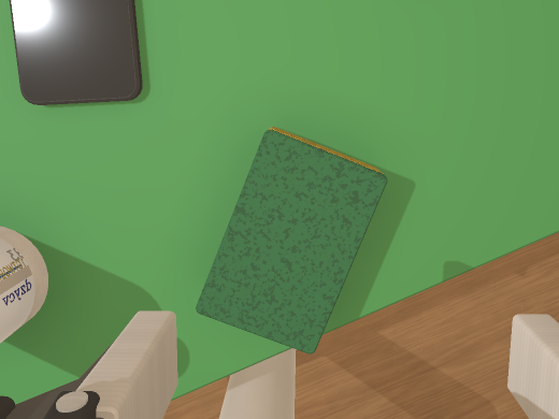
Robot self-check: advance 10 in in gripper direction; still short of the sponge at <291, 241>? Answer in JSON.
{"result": false}

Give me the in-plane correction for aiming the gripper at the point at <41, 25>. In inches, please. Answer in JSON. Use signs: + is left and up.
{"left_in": 6.3, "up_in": 4.0}

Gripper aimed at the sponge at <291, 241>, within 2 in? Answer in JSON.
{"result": true}

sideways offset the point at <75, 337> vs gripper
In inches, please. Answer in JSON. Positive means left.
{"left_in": 6.2}

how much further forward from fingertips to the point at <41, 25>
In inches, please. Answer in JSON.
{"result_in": 6.7}

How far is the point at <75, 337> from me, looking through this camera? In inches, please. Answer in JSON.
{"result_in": 11.6}

